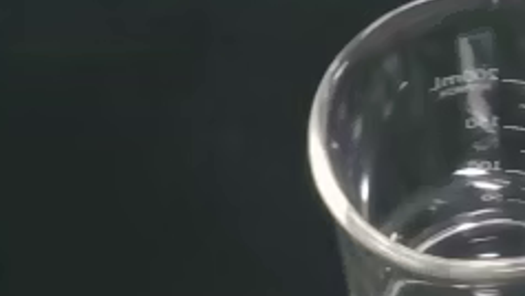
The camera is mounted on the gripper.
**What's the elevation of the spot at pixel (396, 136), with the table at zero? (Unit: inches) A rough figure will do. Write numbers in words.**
three inches

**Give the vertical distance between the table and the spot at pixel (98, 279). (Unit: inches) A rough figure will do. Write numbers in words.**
zero inches

